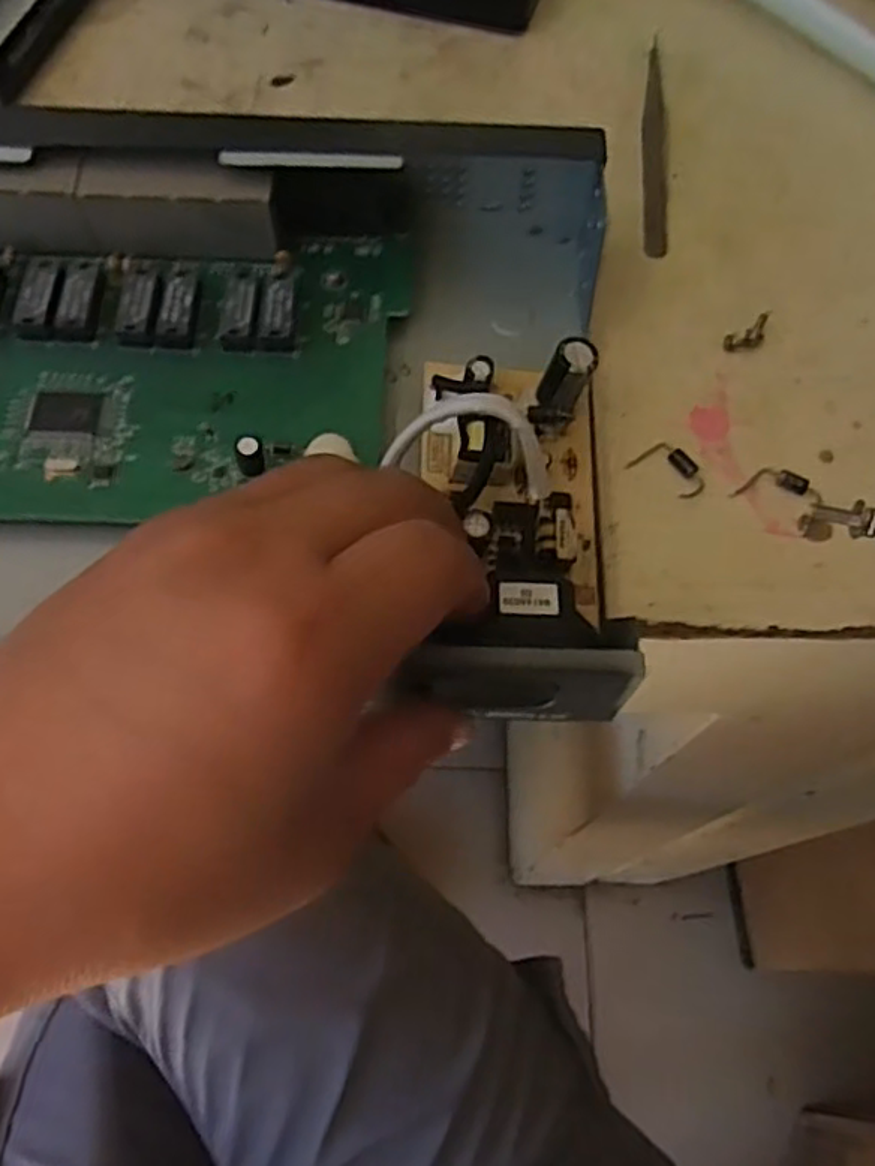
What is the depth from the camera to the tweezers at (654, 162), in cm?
32.0
